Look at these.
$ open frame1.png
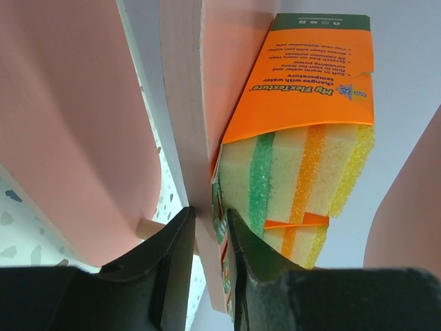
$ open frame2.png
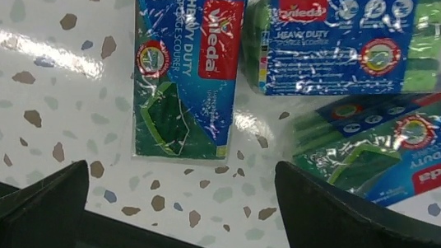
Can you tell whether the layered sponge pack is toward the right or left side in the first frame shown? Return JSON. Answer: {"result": "right"}
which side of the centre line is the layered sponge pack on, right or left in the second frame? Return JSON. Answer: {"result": "right"}
